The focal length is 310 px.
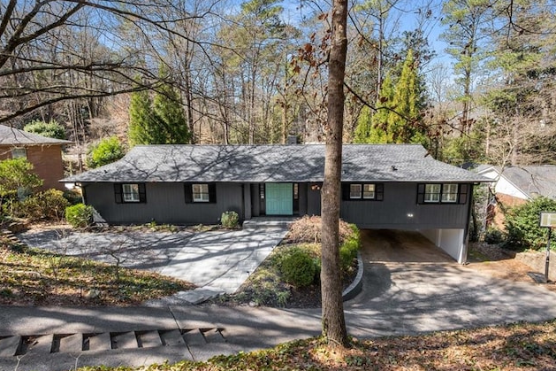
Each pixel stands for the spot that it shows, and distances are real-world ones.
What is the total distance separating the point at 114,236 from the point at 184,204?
3.09 meters

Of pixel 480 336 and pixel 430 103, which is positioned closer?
pixel 480 336

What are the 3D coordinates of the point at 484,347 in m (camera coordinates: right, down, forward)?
(3.12, 2.44, 4.70)

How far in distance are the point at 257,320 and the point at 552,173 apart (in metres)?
19.8

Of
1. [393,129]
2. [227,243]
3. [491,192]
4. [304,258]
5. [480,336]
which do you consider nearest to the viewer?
[480,336]

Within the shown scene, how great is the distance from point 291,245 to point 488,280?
24.0 ft

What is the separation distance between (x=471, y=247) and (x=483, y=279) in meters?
4.03

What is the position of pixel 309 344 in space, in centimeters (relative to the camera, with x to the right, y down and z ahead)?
(50, 252, 494)

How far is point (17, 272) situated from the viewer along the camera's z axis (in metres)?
7.67

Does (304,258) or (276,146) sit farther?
(276,146)

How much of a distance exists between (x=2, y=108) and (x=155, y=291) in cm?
1550

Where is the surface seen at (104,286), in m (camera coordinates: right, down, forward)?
(-4.11, 2.39, 7.43)

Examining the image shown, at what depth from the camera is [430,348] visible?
4.97m

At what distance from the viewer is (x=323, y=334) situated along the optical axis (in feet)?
16.1

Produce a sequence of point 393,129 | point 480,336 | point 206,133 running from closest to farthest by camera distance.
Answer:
point 480,336 < point 393,129 < point 206,133

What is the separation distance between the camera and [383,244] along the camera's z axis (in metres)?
15.0

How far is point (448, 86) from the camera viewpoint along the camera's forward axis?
22.4 m

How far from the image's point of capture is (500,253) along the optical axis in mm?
13947

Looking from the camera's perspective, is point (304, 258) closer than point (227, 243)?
Yes

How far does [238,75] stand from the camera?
25.9 m

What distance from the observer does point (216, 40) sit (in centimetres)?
1730

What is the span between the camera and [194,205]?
1428 cm

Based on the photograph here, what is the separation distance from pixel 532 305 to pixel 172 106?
858 inches
